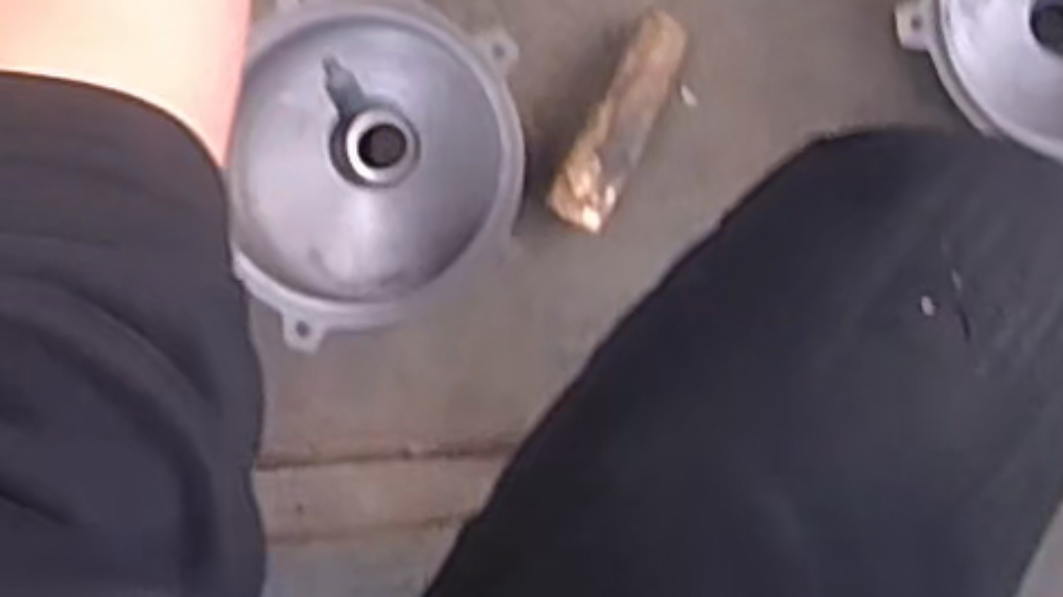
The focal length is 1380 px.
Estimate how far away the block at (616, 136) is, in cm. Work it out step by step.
Edges: (673, 16), (566, 227)
Real span ≈ 15.5 cm
Apparent span = sqrt((673 - 566)^2 + (227 - 16)^2) = 237 px
Depth = focal length * real span / apparent span = 1380 * 15.5 / 237 = 90.3 cm
